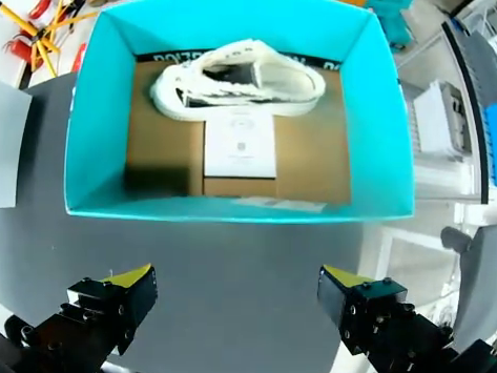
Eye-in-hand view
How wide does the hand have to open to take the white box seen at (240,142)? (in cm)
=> ~11.4 cm
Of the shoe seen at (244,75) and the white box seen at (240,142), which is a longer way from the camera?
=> the white box
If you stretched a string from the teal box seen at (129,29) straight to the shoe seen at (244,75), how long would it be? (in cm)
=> ~20.5 cm
